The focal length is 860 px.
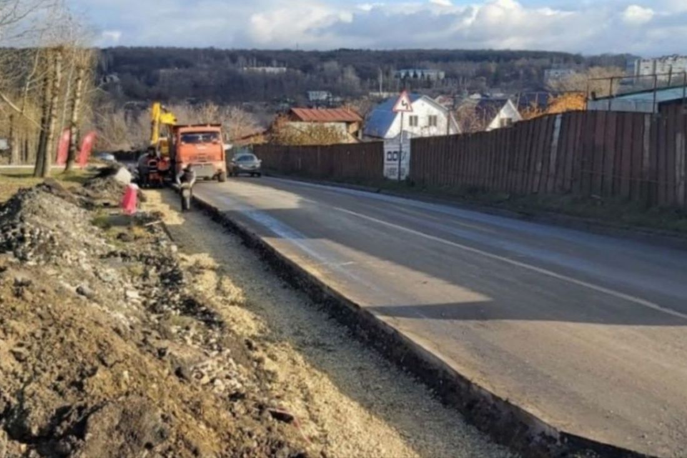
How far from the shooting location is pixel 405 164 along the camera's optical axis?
37125 millimetres

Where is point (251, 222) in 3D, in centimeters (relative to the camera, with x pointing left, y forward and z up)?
(198, 1858, 13)

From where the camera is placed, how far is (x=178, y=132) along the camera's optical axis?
121ft

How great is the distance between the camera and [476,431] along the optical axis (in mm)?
5875

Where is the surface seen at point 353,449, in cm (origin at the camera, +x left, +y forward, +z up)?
(-7, 546, -140)

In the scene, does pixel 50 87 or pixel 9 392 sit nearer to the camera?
pixel 9 392

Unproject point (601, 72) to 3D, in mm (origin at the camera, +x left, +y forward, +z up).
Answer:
(-21522, 72062, 13096)

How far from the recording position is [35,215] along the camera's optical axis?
15.9 metres

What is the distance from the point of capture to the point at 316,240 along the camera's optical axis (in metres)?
15.4

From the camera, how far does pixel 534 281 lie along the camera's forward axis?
35.2 ft

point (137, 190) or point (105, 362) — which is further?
point (137, 190)

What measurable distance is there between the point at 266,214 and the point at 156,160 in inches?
748

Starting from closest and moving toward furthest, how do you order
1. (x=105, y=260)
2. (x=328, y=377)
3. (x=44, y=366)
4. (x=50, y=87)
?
(x=44, y=366) < (x=328, y=377) < (x=105, y=260) < (x=50, y=87)

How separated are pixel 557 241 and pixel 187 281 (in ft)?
23.4

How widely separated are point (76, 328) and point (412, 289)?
4.93 meters

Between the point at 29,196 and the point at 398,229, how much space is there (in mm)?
8498

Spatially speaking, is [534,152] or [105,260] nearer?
[105,260]

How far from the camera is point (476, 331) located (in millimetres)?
8219

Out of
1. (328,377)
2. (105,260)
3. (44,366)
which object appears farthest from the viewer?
(105,260)

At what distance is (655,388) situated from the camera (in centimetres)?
638

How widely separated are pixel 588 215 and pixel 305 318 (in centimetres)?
1153

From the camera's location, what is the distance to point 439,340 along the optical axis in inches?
310

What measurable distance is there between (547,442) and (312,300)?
5208 millimetres
